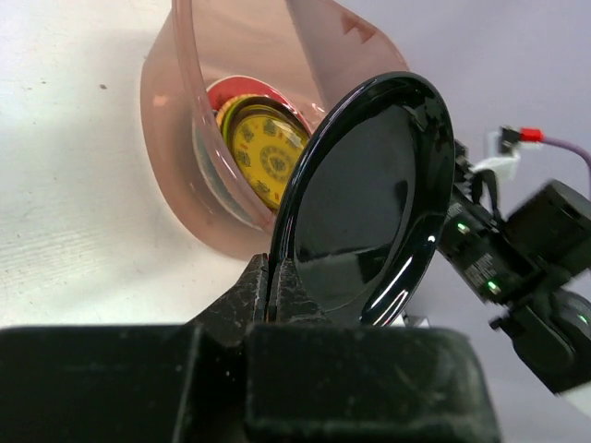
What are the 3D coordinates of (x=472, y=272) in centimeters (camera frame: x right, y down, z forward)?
(17.0, 4.4, 33.4)

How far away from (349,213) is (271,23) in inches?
20.73

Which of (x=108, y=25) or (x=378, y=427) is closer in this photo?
(x=378, y=427)

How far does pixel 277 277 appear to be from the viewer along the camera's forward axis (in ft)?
0.385

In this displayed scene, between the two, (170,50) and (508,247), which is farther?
(170,50)

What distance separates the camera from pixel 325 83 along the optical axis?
0.656m

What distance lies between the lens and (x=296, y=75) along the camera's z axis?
2.058ft

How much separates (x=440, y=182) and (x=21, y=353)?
0.757 ft

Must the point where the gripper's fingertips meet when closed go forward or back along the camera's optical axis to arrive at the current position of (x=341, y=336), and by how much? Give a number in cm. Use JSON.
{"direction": "back", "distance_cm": 11.6}

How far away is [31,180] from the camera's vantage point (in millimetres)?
323

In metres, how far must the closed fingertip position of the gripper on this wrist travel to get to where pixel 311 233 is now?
0.038

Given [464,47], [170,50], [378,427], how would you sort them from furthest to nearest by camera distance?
[464,47], [170,50], [378,427]

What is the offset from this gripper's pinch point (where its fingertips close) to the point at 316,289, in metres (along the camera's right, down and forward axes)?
(0.020, 0.018, 0.045)

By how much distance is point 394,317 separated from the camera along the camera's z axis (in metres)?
0.231

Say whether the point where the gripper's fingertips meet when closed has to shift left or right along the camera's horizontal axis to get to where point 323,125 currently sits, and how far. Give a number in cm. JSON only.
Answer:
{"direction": "right", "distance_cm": 1.9}

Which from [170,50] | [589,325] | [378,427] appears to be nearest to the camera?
[378,427]

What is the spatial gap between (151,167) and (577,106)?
55.9cm

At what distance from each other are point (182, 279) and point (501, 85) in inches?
20.79

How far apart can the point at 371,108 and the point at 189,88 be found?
6.59 inches

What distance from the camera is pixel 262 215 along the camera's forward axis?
294mm

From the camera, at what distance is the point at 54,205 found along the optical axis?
0.330m

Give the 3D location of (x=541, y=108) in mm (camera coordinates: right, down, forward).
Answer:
(361, -166, 511)

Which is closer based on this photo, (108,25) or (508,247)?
(508,247)

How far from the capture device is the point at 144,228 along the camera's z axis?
0.384 m

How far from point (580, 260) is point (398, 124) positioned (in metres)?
0.207

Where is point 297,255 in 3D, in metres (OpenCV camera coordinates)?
(0.005, 0.015, 0.178)

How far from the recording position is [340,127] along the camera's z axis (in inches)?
6.19
